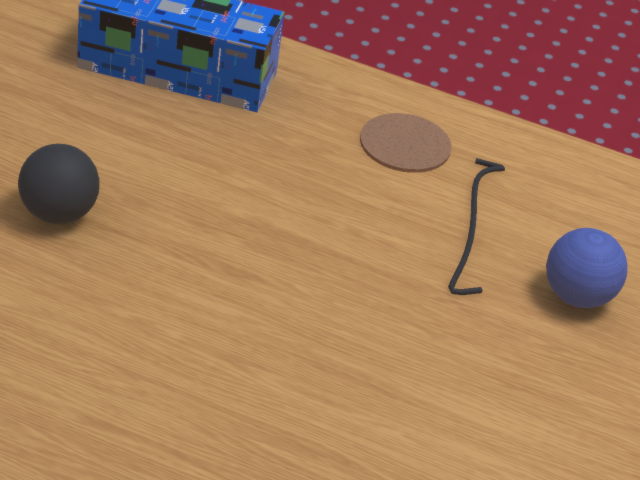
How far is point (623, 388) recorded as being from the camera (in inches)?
47.19

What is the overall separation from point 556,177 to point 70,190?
45.8 cm

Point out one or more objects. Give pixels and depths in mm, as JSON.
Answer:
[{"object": "ball", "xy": [58, 183], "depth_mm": 1218}]

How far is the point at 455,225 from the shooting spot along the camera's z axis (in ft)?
4.36

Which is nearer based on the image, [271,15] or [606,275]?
[606,275]

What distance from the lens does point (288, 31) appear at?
2799 millimetres

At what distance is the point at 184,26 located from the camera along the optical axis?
138.2cm

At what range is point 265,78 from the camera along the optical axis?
55.62 inches

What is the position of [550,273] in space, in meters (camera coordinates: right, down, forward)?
(0.190, 0.028, 1.244)

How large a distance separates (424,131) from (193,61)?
226 mm

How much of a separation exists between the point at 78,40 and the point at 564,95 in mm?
1499

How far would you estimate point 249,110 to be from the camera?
141.7 centimetres

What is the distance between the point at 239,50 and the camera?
137.8 centimetres

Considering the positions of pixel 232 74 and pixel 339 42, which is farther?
pixel 339 42

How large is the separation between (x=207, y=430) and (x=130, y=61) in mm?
443

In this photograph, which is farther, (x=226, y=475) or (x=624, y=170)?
(x=624, y=170)

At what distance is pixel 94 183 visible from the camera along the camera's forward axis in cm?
123.8

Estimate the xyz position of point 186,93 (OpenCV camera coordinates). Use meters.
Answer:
(-0.126, -0.138, 1.422)
